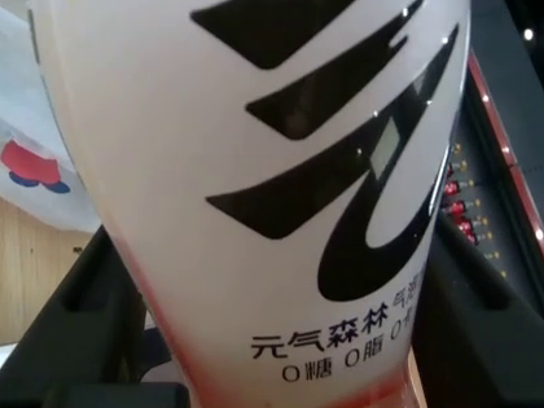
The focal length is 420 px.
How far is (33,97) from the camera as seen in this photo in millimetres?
140

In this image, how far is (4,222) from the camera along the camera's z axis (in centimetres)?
15.7

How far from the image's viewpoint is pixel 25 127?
137 mm

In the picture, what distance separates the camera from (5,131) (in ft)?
0.440

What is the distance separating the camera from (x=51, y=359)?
0.067 meters

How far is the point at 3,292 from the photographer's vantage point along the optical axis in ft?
0.492

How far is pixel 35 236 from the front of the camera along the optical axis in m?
0.170
